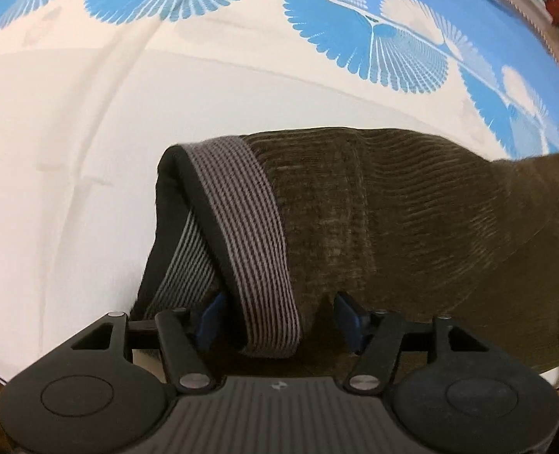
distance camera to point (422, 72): 314 mm
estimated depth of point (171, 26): 245 mm
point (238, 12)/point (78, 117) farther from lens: Point (238, 12)
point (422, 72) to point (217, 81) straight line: 270 mm
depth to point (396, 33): 324 mm
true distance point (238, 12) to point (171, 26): 80 mm
